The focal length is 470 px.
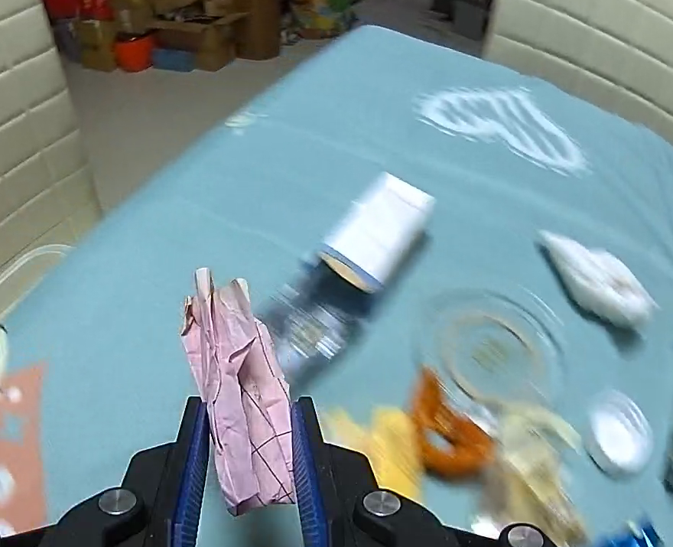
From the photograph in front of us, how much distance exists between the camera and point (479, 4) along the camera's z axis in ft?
8.529

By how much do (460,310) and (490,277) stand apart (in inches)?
1.44

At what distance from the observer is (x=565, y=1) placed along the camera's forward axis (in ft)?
1.641

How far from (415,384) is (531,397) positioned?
2.49 inches

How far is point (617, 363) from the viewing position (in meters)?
0.240

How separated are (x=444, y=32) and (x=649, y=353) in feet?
9.790

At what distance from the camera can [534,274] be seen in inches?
10.95

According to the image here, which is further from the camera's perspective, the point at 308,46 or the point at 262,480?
the point at 308,46

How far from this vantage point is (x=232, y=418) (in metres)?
0.114

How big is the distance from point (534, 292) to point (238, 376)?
0.672 ft

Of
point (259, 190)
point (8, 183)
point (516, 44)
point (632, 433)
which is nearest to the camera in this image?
point (632, 433)

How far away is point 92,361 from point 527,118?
0.423 meters

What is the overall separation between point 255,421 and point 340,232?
0.138 meters

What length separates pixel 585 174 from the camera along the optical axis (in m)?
0.366

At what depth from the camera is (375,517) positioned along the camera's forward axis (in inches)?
2.79

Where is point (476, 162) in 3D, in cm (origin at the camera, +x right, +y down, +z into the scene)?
(11.1, -8.6, 35.1)

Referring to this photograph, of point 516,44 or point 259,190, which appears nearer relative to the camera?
point 259,190

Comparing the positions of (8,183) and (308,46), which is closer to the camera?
(8,183)

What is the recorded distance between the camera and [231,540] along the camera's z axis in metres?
0.161

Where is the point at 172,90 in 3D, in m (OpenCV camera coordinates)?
(-0.705, -0.836, 1.921)

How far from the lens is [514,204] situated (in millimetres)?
322

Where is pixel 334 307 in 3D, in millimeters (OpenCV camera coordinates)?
(-1, 17, 236)

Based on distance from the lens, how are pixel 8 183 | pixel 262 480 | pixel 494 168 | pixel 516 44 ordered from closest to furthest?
pixel 262 480 → pixel 494 168 → pixel 8 183 → pixel 516 44
